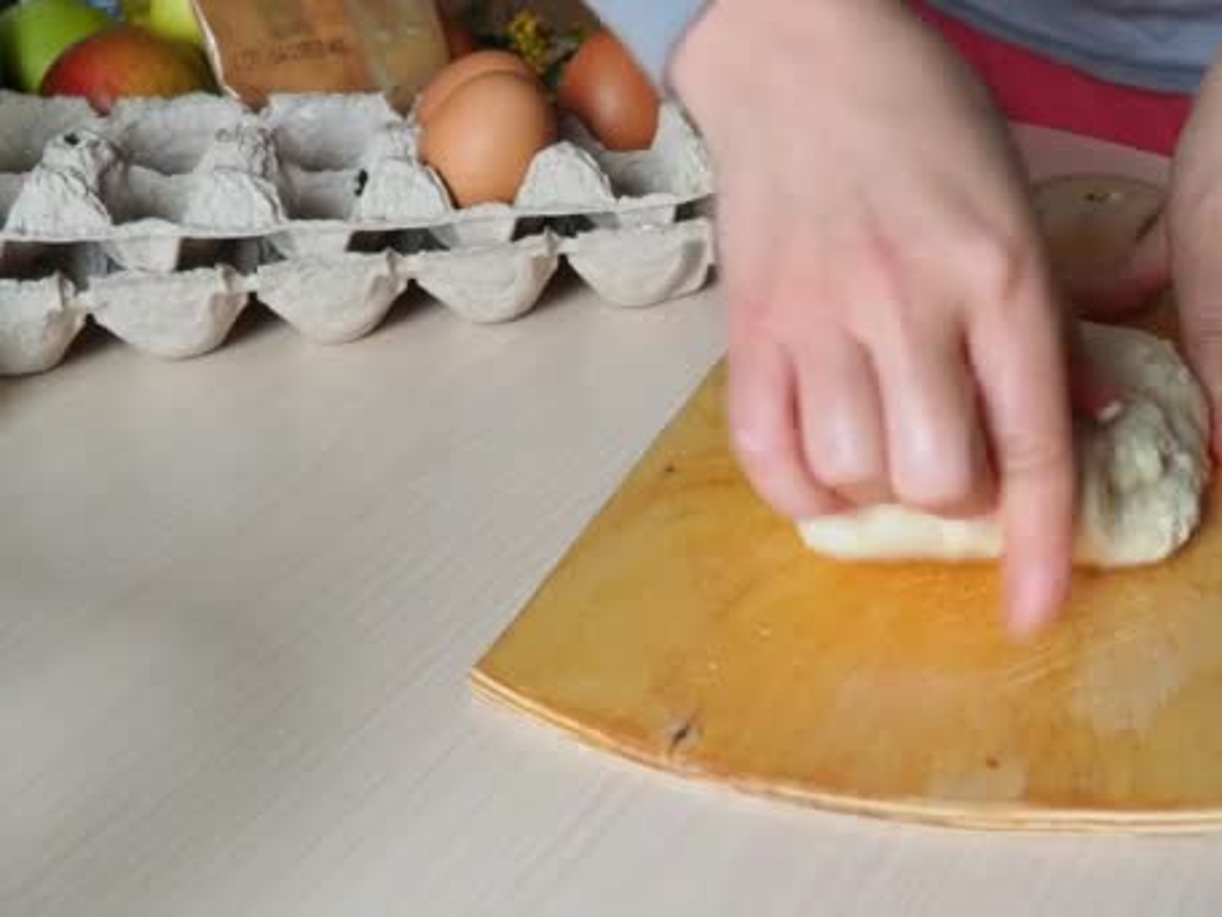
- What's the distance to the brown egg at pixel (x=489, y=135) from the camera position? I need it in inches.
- Its depth is about 34.9 in.
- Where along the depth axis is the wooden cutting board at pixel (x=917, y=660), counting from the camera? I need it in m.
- That's 0.743 m.
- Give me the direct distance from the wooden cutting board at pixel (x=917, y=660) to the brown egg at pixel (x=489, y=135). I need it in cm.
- Looks like 26.2 cm.
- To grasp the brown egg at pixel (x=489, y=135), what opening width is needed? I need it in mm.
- Around 49 mm, I'd say.
